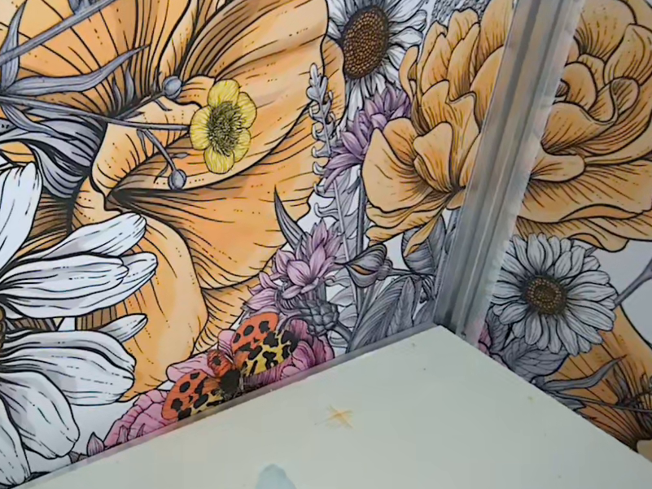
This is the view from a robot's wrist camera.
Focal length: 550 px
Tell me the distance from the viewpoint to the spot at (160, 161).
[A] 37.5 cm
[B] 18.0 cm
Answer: [A] 37.5 cm
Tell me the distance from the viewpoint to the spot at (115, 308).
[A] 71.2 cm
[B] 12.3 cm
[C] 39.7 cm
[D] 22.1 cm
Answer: [C] 39.7 cm
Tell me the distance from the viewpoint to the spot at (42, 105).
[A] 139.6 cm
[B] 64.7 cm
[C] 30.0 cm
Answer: [C] 30.0 cm
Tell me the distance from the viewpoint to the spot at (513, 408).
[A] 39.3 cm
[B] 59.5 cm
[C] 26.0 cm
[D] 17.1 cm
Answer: [B] 59.5 cm
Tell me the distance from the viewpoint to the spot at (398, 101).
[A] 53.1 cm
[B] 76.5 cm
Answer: [A] 53.1 cm
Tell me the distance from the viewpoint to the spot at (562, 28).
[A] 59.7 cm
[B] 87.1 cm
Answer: [A] 59.7 cm
